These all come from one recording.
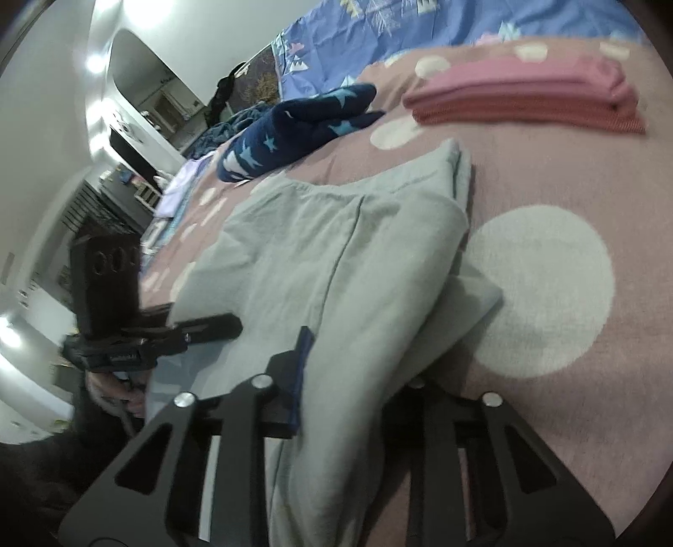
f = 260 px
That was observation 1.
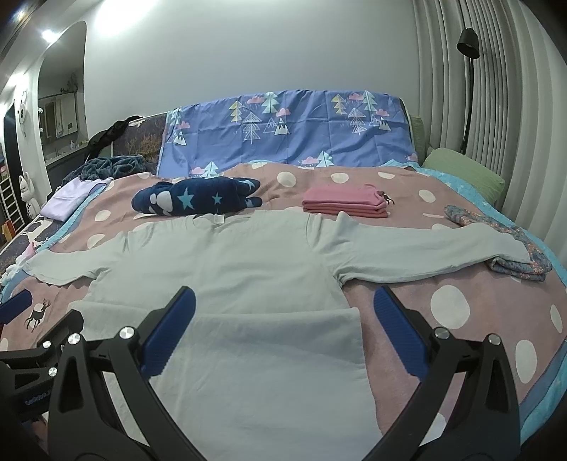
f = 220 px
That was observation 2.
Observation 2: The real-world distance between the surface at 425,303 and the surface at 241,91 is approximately 55.7 in.
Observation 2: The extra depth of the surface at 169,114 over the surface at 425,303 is 33.8 in.
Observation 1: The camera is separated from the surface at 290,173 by 11.2 in.
